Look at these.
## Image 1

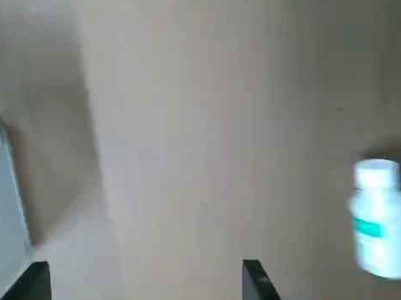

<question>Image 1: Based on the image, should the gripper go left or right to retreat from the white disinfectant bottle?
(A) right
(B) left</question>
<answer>B</answer>
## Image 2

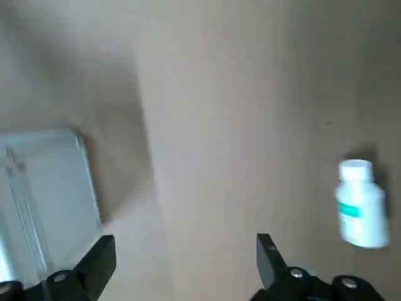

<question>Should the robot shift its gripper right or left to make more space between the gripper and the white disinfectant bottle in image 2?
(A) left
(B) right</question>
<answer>A</answer>
